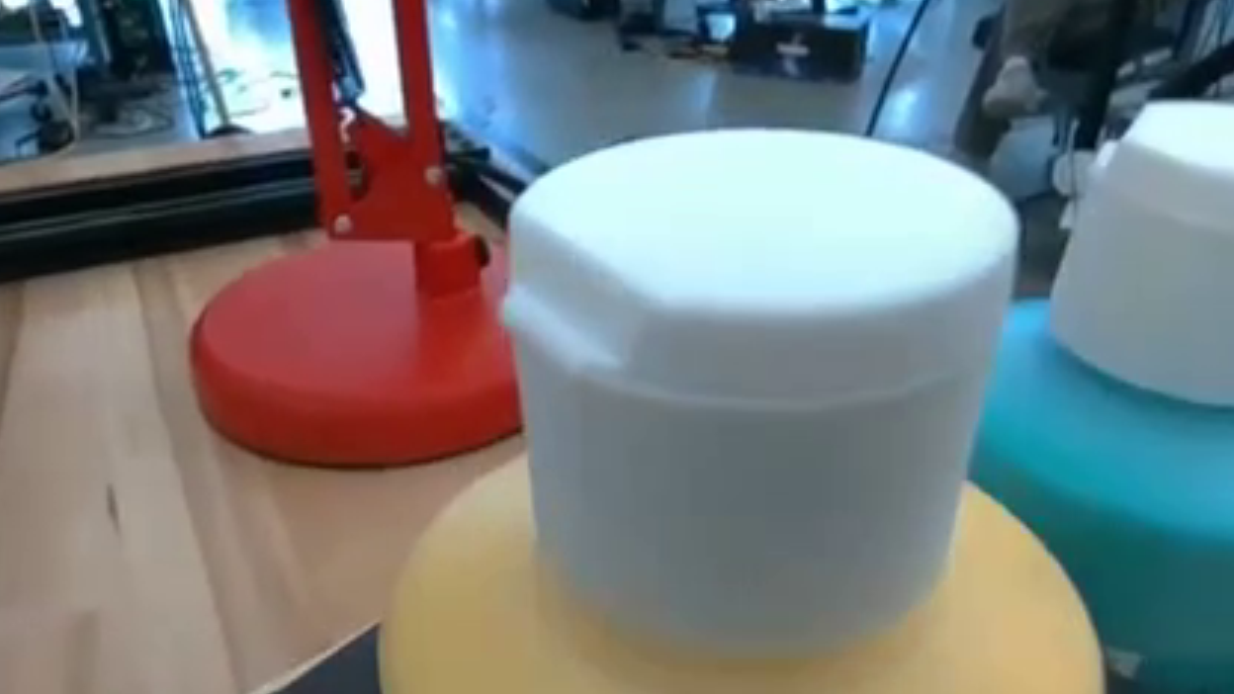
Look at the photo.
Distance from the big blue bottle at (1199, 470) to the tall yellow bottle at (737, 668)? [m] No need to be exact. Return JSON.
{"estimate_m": 0.06}
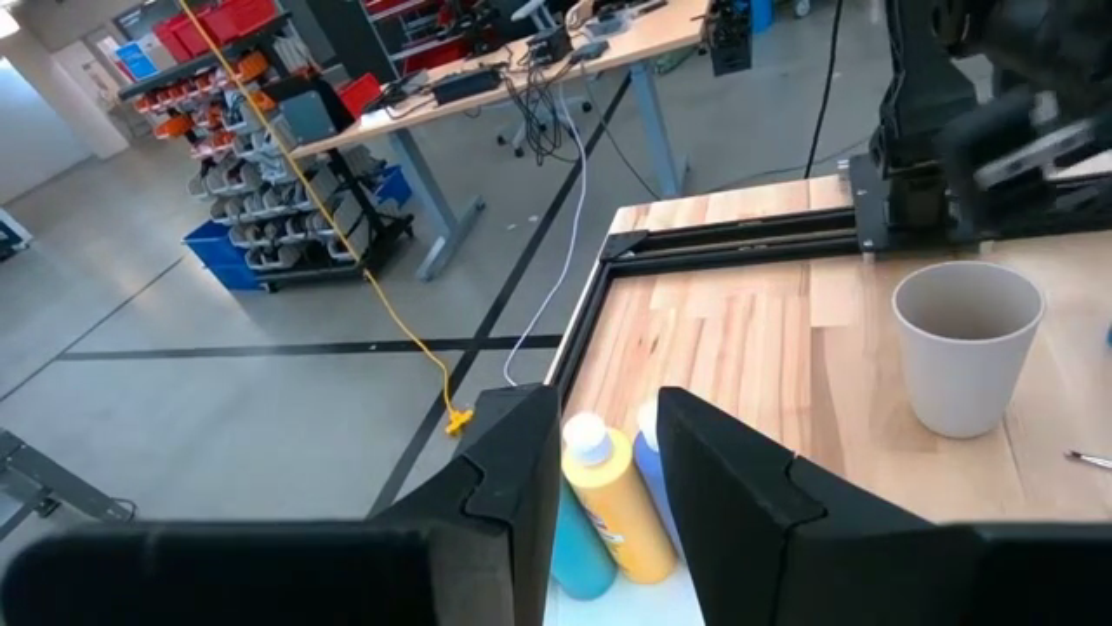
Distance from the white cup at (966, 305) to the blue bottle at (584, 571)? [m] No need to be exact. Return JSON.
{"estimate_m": 0.34}
